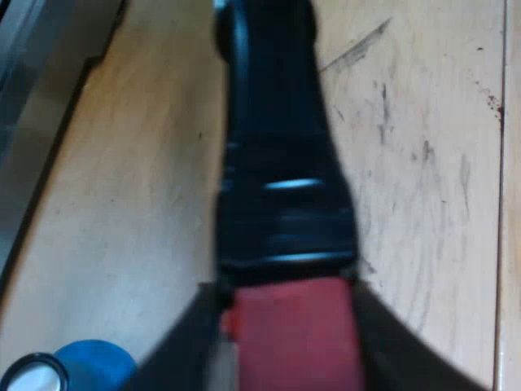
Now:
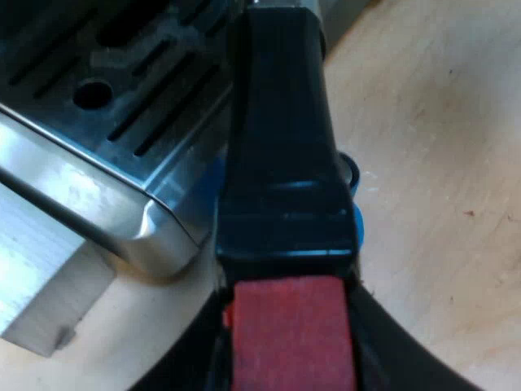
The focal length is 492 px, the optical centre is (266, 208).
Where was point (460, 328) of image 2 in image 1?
out of view
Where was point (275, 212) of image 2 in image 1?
moved
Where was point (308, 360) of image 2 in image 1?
moved
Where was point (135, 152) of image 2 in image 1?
out of view
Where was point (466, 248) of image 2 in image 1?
hidden
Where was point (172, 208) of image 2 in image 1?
out of view
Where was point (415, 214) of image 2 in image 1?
hidden
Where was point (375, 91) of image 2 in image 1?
[124, 186]
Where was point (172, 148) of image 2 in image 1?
out of view
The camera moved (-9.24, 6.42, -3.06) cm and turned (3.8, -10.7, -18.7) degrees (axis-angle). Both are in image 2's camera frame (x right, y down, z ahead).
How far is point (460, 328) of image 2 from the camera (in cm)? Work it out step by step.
In image 1: out of view, so can't triangulate
Depth: about 24.7 cm
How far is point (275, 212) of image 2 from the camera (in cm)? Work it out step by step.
In image 1: it moved, so can't triangulate
Depth: about 9.5 cm
